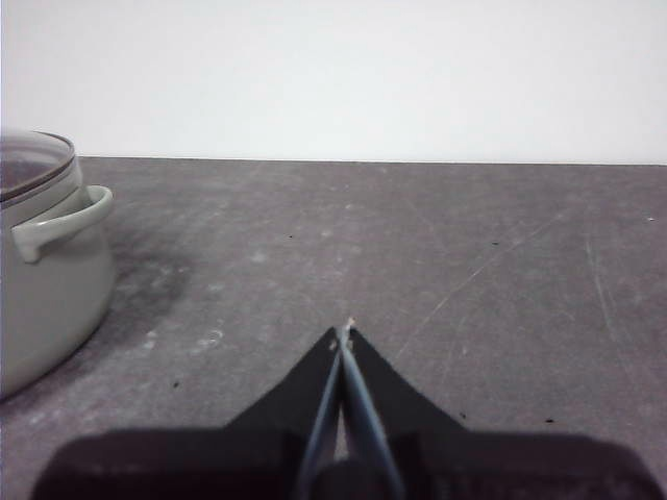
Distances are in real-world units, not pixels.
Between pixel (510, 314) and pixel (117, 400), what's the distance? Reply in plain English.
Straight line: 12.0 inches.
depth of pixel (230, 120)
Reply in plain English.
Its depth is about 30.9 inches.
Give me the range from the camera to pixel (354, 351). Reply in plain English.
4.4 inches or so.
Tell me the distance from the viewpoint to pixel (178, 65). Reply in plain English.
That's 29.7 inches.
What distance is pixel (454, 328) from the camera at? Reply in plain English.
Close to 14.9 inches.
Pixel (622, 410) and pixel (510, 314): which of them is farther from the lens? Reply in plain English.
Pixel (510, 314) is farther.
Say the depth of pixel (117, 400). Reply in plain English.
The depth is 12.6 inches.
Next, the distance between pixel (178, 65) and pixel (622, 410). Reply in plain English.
Close to 29.4 inches.
